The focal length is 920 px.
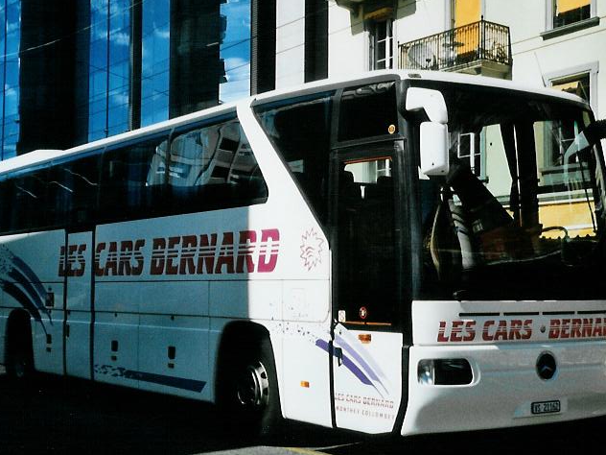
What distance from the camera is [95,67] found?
3128cm

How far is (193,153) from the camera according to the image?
954 cm

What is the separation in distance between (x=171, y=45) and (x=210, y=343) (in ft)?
66.6

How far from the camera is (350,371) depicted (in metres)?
7.08

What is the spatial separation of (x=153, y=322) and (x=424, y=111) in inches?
178

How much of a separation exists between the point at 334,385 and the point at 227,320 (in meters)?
1.82

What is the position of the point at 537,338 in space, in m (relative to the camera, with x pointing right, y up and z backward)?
(1.79, -0.85, -7.02)

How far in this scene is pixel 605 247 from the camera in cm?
755

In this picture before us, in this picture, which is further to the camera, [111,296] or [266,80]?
[266,80]

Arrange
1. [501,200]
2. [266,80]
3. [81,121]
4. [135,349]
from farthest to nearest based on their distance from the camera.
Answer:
[81,121] > [266,80] > [135,349] > [501,200]

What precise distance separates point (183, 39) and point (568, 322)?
881 inches

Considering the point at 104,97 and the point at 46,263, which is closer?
the point at 46,263

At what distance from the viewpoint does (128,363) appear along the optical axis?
412 inches

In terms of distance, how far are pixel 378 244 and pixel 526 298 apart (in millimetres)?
1201

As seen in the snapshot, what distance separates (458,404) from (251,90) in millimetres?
21279

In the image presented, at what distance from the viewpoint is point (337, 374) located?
7.22 meters

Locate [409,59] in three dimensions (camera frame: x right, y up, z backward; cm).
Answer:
(264, 416, -2274)

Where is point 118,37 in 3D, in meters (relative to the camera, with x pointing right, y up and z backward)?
(-5.91, 6.07, -29.66)

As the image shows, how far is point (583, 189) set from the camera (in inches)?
302

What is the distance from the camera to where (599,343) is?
7419mm

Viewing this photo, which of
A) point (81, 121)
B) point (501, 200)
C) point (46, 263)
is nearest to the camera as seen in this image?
point (501, 200)

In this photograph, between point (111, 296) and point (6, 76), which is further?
point (6, 76)

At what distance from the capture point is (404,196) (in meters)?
6.81
